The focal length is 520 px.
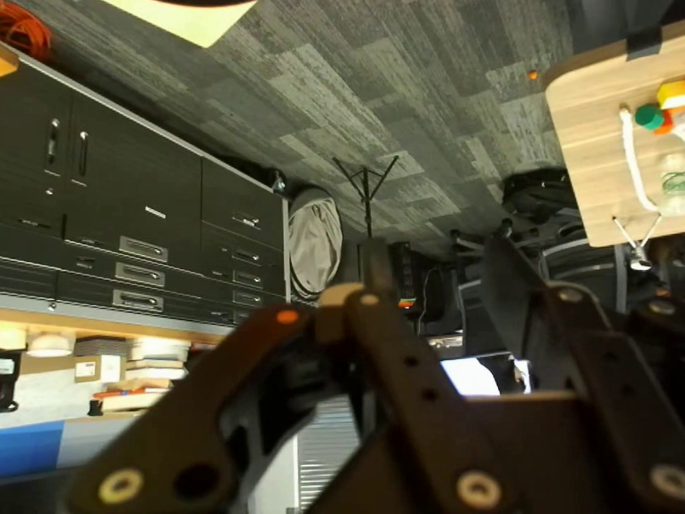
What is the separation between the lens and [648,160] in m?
1.153

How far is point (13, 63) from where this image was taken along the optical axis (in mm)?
727

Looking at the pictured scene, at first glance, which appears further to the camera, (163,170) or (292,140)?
(292,140)

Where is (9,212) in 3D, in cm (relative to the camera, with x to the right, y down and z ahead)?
(-86.3, -11.6, 139.7)

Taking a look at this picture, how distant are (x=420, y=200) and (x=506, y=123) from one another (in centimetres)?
84.4

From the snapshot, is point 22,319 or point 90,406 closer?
point 22,319

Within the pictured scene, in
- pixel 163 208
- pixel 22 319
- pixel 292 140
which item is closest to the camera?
pixel 22 319

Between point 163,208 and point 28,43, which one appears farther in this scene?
point 163,208

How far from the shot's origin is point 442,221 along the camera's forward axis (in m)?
3.489

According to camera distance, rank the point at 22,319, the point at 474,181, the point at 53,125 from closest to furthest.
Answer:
the point at 22,319
the point at 53,125
the point at 474,181

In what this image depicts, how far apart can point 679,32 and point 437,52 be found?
1148 millimetres

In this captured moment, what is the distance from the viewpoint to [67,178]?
5.098 feet

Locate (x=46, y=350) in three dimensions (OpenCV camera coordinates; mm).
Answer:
(-829, 264, 1500)

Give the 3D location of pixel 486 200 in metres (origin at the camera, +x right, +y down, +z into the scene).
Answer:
(0.899, -0.348, 3.207)

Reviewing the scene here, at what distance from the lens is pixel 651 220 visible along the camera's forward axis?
158.3cm

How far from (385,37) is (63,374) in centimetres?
151.8

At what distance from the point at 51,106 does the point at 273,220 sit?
1.012 metres

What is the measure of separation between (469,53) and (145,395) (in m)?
1.616

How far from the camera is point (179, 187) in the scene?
192.5cm

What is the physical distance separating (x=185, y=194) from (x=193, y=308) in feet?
1.384

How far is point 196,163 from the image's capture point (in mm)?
2025

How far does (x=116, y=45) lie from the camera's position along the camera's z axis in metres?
1.721

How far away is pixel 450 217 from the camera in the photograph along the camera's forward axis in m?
3.427
